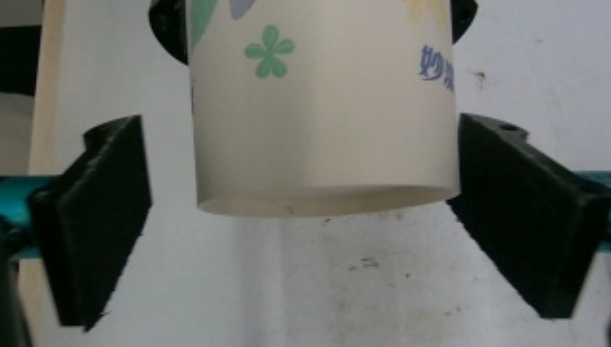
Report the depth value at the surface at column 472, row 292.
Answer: 22.9 cm
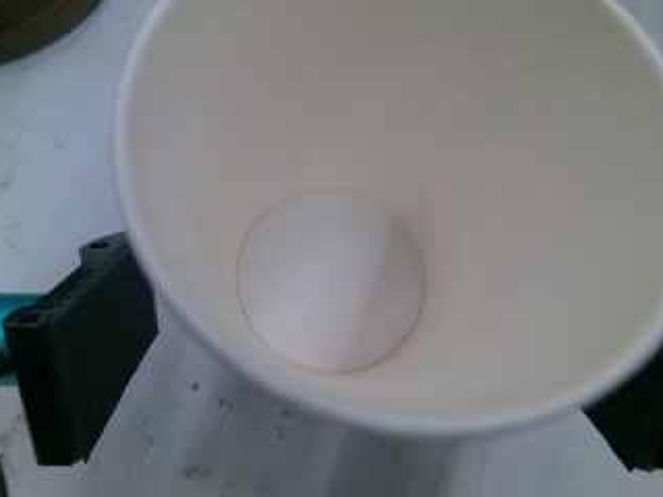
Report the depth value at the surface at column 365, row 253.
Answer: 13.5 cm
